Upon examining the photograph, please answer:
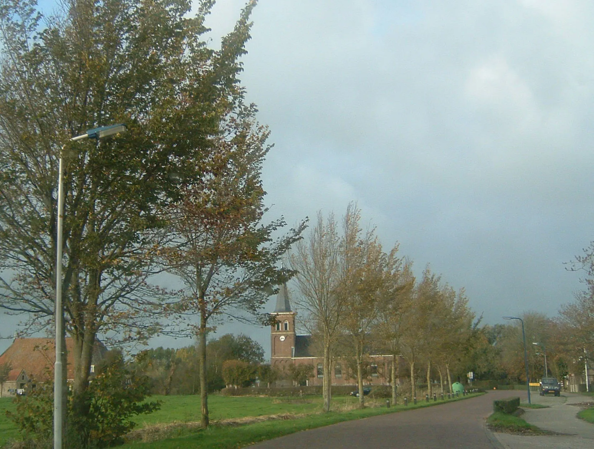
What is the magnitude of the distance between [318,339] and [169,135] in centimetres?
2449

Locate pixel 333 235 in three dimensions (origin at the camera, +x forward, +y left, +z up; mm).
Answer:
(32562, -2072, -599)

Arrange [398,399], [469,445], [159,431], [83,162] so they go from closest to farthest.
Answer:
[83,162] < [469,445] < [159,431] < [398,399]

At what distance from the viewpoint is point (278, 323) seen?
2016cm

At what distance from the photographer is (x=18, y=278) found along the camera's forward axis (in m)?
13.1

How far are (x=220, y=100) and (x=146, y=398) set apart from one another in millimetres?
8250

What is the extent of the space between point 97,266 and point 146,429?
9.33m

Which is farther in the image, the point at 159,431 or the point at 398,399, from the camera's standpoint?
the point at 398,399

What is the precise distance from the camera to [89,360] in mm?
14008

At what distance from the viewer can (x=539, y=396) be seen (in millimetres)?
62750

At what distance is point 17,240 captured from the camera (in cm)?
1253

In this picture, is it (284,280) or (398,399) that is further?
(398,399)

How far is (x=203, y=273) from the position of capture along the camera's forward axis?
706 inches

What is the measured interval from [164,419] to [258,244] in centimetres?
1973

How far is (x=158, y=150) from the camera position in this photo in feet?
40.5

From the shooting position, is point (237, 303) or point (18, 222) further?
point (237, 303)

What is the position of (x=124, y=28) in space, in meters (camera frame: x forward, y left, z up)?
(12.93, 3.90, 4.42)

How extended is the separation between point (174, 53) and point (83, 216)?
14.2 ft

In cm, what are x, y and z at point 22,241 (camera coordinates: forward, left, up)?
(1256, 601, -37)

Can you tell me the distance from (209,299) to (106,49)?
6.84m

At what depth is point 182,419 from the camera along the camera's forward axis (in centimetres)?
2681

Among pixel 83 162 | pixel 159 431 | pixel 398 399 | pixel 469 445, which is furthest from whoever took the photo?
pixel 398 399

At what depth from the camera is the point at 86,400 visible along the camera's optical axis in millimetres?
13852
